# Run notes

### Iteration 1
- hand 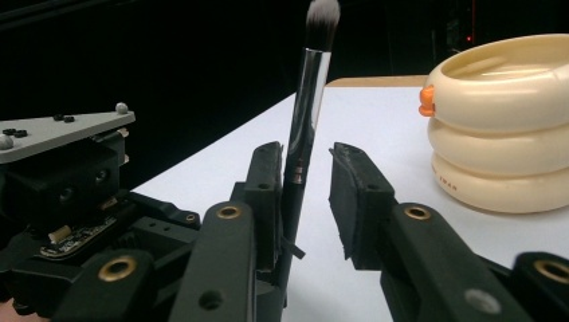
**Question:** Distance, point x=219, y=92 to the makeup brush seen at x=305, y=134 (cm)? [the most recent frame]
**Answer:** Approx. 123.4 cm

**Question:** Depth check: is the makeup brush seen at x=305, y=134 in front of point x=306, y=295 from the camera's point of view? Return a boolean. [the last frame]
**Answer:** True


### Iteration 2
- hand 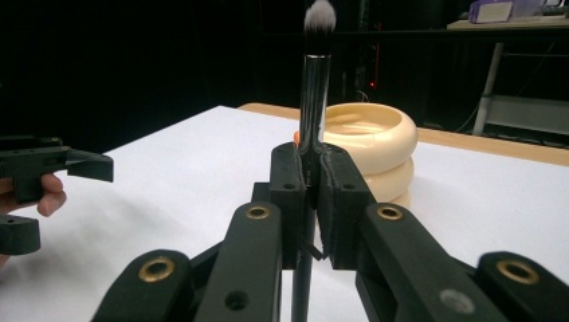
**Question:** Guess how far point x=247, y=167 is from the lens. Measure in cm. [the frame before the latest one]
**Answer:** Approx. 40.7 cm

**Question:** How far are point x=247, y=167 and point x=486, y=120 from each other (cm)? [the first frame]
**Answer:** Approx. 29.2 cm

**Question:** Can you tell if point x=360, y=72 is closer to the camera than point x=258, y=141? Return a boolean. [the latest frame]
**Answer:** False

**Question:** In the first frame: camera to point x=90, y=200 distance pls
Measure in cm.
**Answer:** Approx. 15.2 cm

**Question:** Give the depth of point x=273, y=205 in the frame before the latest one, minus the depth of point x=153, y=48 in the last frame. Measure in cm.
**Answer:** -112.8 cm

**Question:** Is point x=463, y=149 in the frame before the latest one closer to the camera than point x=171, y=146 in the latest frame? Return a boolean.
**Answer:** True

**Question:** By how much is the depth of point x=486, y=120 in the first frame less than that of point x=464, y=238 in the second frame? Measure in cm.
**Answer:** 7.7 cm

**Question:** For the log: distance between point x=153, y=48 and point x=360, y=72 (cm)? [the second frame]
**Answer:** Approx. 128.2 cm

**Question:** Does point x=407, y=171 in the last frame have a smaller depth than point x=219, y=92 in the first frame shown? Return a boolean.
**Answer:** True

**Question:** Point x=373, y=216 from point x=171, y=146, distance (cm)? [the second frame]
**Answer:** Approx. 48.0 cm

